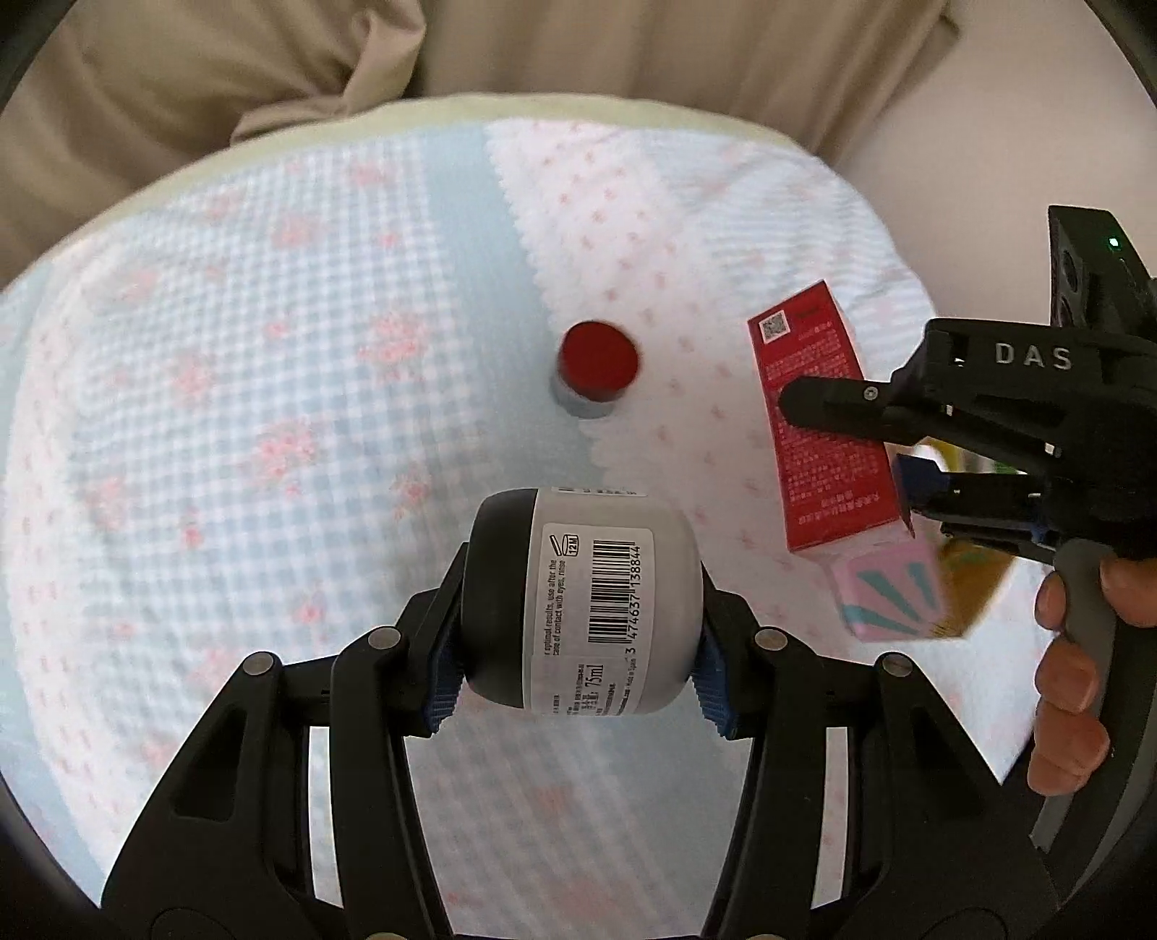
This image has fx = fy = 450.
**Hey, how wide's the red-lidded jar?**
5cm

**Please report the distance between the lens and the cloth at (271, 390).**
24cm

